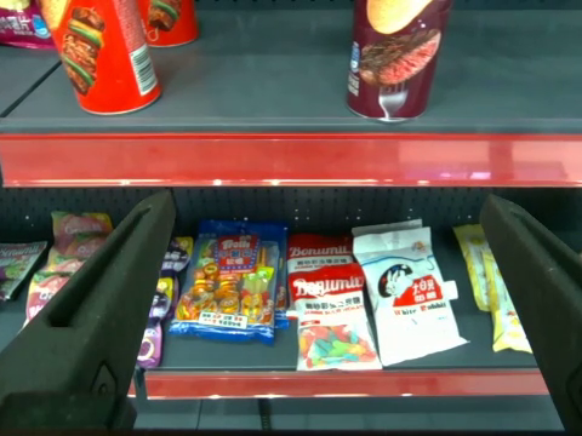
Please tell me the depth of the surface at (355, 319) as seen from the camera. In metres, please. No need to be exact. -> 0.61 m
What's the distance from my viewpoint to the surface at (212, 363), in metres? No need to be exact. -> 0.59 m
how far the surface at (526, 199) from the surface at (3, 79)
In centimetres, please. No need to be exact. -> 80 cm
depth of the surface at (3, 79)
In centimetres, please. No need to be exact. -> 38 cm
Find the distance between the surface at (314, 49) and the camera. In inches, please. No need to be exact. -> 17 in
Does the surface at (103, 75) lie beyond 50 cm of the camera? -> no
